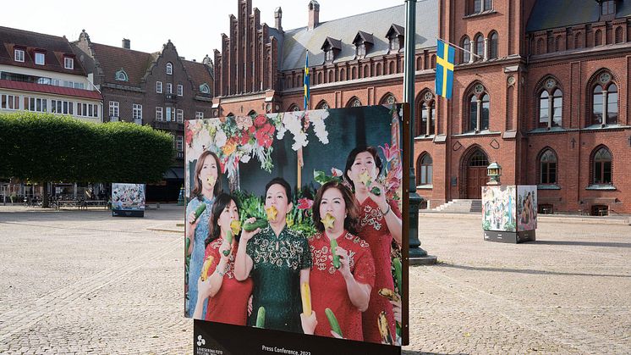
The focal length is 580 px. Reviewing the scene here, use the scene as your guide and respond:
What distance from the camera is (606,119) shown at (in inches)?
1400

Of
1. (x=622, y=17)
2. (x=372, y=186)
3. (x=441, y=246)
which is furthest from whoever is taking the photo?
(x=622, y=17)

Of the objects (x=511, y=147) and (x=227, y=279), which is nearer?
(x=227, y=279)

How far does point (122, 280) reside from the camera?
11172mm

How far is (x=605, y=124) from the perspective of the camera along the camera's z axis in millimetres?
35406

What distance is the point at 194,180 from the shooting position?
19.0 feet

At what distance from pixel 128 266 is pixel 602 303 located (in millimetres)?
9571

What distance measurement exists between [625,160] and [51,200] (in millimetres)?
42031

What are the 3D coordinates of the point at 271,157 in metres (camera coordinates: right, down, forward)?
(-0.41, -0.19, 5.31)

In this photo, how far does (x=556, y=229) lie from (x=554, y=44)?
1676 cm

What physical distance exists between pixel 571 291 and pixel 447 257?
4.69 meters

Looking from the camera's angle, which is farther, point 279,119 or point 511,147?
point 511,147

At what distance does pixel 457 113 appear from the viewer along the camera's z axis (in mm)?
41188

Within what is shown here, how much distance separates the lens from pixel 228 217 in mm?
5461

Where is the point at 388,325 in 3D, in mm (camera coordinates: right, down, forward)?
(598, 1210, 4730)

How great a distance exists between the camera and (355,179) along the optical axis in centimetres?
480

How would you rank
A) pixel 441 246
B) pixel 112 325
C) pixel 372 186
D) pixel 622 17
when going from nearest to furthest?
pixel 372 186, pixel 112 325, pixel 441 246, pixel 622 17

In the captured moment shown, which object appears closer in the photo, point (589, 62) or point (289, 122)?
point (289, 122)

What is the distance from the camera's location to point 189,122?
592 cm

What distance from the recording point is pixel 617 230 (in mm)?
24953

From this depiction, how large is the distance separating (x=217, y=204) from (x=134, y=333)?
2713mm

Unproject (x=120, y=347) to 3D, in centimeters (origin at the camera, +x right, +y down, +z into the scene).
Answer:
(-222, 193, 658)

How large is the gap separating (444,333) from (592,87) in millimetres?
33922
